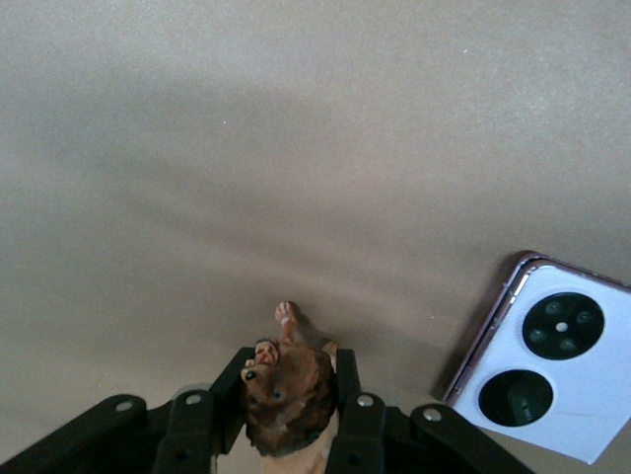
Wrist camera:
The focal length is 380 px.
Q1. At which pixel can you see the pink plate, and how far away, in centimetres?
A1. Not in frame

